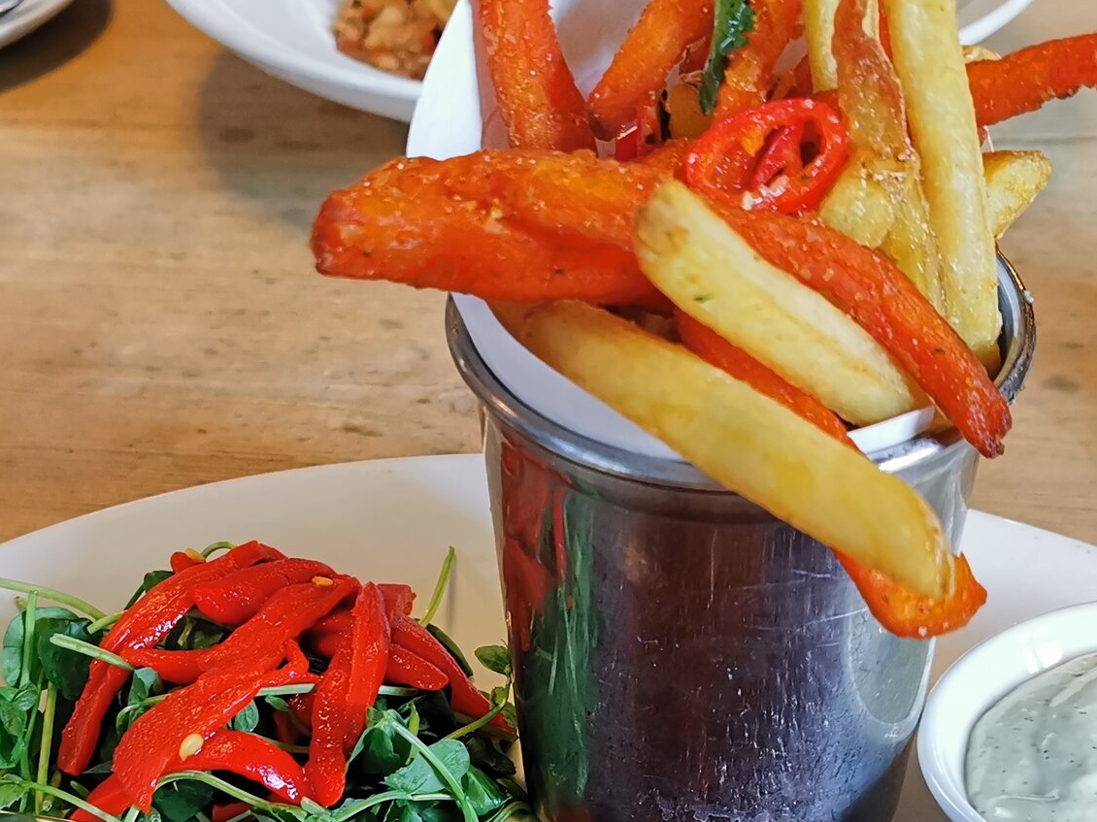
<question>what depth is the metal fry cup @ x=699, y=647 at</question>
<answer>around 44 centimetres</answer>
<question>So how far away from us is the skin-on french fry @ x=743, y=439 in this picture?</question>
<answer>around 39 centimetres</answer>
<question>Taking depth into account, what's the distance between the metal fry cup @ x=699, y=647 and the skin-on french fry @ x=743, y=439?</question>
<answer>around 6 centimetres</answer>
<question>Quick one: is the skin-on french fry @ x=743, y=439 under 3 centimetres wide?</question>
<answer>yes</answer>
